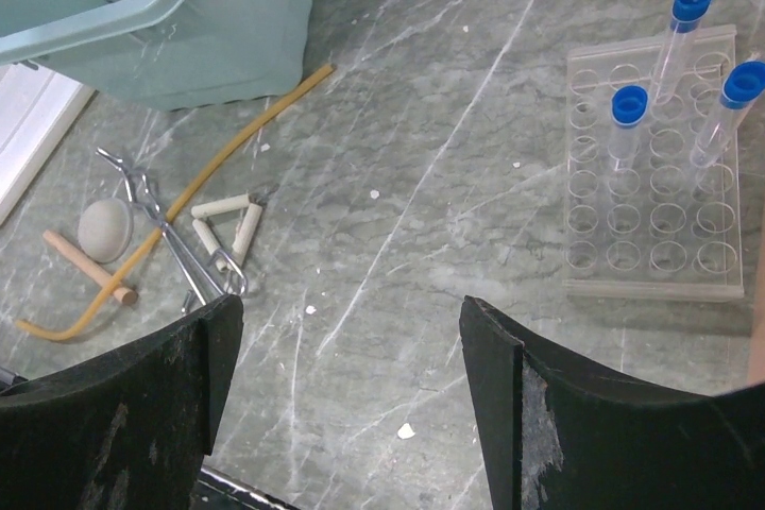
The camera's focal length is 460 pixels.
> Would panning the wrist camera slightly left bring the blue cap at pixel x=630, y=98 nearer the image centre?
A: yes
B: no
B
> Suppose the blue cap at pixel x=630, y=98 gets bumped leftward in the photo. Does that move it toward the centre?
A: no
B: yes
B
